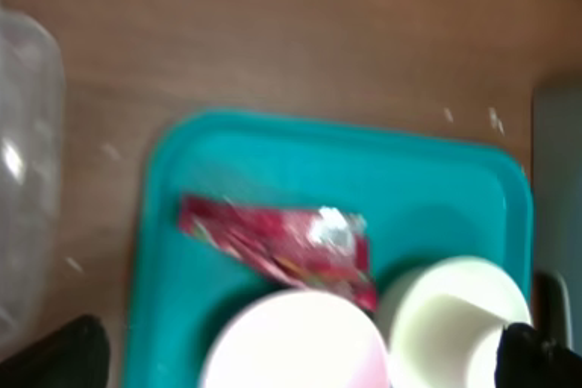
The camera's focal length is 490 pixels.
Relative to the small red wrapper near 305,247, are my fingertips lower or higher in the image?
lower

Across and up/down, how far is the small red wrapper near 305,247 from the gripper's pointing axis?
0.001 m right, then 0.120 m down

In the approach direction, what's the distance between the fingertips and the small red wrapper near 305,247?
0.201 m

